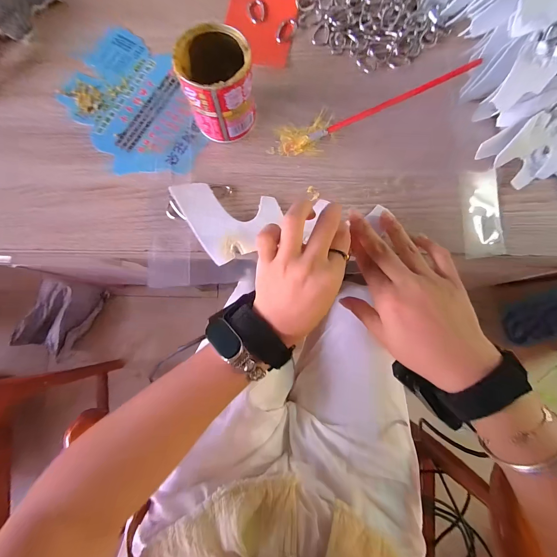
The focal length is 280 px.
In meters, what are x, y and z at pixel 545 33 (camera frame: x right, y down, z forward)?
(0.231, -0.212, 0.242)

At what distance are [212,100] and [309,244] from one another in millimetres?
149

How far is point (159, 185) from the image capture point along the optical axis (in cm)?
28.3

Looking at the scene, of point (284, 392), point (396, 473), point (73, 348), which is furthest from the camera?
point (73, 348)

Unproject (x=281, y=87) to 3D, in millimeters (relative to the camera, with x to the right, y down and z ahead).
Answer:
(3, -207, 303)

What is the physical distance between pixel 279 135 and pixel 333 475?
1.415ft

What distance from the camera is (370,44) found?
307 millimetres

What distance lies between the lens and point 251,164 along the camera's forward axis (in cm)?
29.1

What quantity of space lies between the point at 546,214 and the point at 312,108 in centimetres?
26.4

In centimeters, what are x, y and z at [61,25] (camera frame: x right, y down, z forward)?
(-24.4, -28.4, 31.4)

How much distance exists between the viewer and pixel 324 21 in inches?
12.35

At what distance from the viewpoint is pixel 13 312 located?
3.619ft

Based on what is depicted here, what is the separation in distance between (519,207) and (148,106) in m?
0.400

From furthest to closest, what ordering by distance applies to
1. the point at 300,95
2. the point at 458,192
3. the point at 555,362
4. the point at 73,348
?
1. the point at 73,348
2. the point at 555,362
3. the point at 300,95
4. the point at 458,192

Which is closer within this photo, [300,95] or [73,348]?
[300,95]

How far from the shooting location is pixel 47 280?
3.063 feet

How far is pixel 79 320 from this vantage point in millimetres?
941

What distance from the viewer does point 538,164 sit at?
28.2 cm

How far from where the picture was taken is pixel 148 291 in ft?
3.266

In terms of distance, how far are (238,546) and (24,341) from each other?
100.9 centimetres

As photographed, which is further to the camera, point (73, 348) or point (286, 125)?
point (73, 348)

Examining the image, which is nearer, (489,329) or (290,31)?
(290,31)
